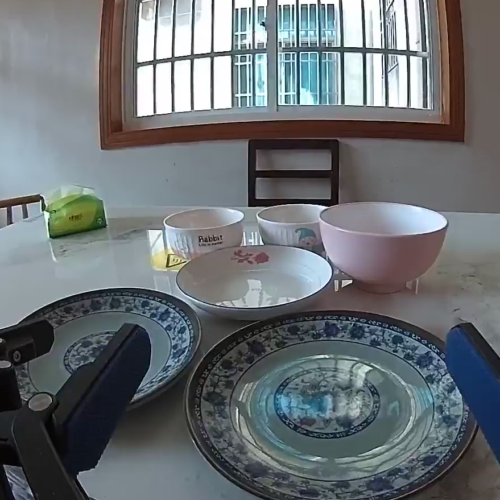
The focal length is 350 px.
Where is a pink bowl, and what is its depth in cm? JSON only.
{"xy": [383, 245], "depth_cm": 32.4}
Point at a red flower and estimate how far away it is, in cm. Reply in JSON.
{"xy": [259, 257], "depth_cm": 44.8}
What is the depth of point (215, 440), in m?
0.175
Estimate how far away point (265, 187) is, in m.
1.341
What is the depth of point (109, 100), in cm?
130.4
